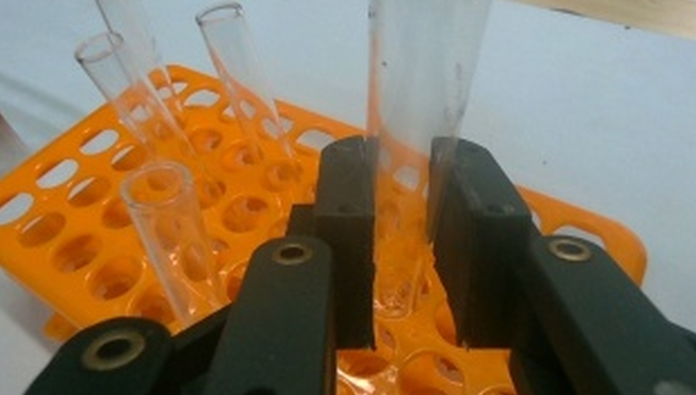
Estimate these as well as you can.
The orange tube rack located at (93, 241) is how far from the camera? Answer: Roughly 0.188 m.
Point (553, 369) is how far from the camera? Answer: Roughly 0.072 m.
Point (443, 205) is how far from the camera? Answer: Roughly 0.090 m.
